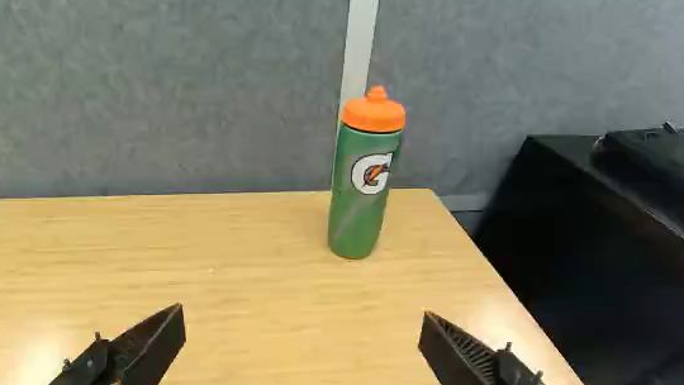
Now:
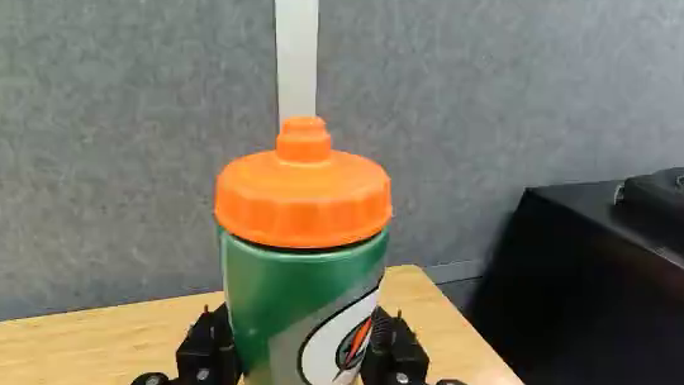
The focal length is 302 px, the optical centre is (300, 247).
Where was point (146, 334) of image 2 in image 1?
[242, 209]
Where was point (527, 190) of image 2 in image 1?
[528, 137]
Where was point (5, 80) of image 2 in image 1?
[176, 29]
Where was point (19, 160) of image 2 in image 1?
[175, 84]
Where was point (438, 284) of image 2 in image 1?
[452, 212]
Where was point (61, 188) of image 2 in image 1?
[196, 106]
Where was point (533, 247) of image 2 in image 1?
[525, 183]
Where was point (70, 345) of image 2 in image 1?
[196, 210]
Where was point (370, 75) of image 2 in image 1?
[412, 37]
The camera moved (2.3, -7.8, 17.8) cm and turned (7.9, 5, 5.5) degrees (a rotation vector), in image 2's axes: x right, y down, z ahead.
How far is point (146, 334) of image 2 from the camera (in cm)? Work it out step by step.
In image 1: (242, 209)
Lens distortion: small
With the camera's turn undone = (242, 209) rotated by (-7.9, -5, -5.5) degrees = (213, 258)
Disparity in y = 258 - 334 = -76 px
Pixels from centre = 258 - 247 = 11 px
Depth = (focal length * move down - pixels from centre * move ahead) / disparity = (302 * (-7.8) - 11 * 17.8) / (-76) = (-2355.6 - 195.8) / (-76) = -2551.4 / (-76) = 33.6 cm
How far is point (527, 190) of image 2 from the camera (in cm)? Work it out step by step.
In image 1: (528, 137)
Lens distortion: small
With the camera's turn undone = (528, 137) rotated by (-7.9, -5, -5.5) degrees = (473, 169)
Disparity in x = 473 - 527 = -54 px
Pixels from centre = 473 - 300 = 173 px
Depth = (focal length * move right - pixels from centre * move ahead) / disparity = (302 * 2.3 - 173 * 17.8) / (-54) = (694.6 - 3079.4) / (-54) = -2384.8 / (-54) = 44.2 cm
